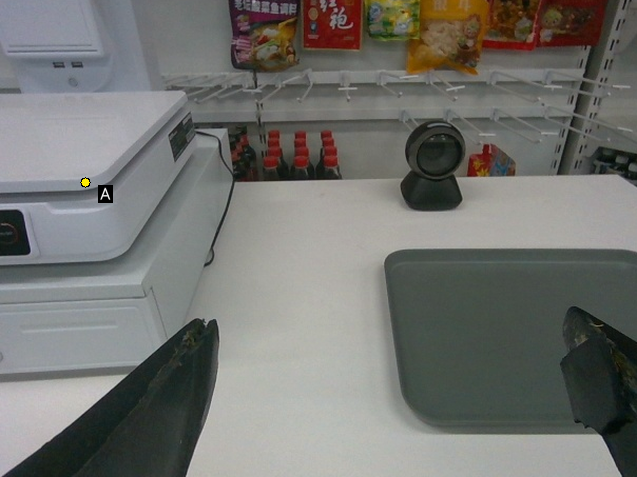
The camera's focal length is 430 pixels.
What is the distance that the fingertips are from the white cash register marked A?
29.3 cm
